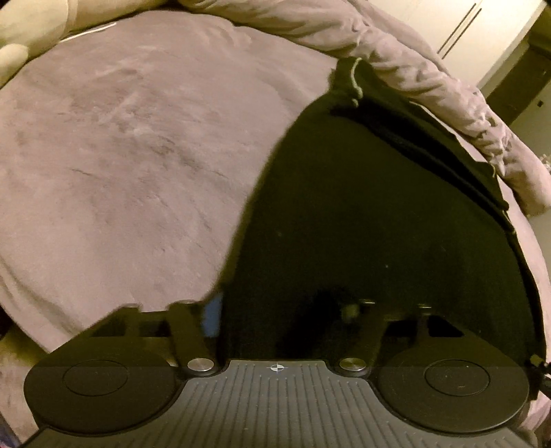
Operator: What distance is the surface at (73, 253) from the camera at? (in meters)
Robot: ~0.123 m
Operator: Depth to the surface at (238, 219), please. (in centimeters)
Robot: ~17.5 cm
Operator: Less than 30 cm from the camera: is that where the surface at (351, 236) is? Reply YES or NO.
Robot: YES
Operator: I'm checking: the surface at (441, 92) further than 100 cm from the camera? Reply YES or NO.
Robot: NO
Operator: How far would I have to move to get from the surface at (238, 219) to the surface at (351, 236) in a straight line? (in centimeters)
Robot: ~8.2 cm
